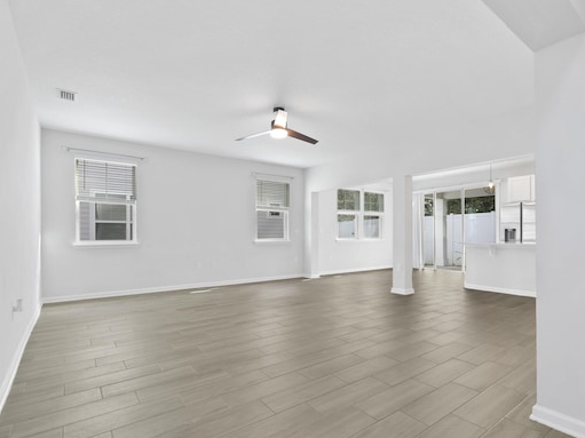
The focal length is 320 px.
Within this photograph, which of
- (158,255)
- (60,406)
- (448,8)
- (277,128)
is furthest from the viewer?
(158,255)

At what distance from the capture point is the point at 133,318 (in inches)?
159

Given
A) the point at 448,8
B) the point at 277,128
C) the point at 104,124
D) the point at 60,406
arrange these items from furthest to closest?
the point at 104,124, the point at 277,128, the point at 448,8, the point at 60,406

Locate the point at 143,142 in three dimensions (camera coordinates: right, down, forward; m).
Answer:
(-2.56, -1.30, 5.80)

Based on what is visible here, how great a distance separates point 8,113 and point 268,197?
205 inches

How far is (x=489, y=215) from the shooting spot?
25.9 feet

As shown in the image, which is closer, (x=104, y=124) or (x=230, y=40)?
(x=230, y=40)

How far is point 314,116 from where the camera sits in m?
4.51

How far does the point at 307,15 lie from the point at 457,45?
1.33 metres

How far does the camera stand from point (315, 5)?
237 cm

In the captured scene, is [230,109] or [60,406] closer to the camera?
[60,406]

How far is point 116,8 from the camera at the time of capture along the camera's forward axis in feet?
8.05

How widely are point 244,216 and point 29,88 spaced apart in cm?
400

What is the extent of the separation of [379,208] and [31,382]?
8.75 meters

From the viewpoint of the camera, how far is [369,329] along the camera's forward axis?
11.1ft

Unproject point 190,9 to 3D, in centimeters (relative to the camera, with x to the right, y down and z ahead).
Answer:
(-72, -149, 245)

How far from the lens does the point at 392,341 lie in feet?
9.87

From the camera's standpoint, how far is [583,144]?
1620 millimetres

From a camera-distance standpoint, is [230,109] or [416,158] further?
[416,158]

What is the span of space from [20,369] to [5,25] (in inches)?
97.2

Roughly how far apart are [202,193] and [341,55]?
423 centimetres

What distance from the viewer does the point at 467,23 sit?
8.31ft

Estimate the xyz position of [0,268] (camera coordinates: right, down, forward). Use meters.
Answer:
(-1.85, 0.32, 2.11)
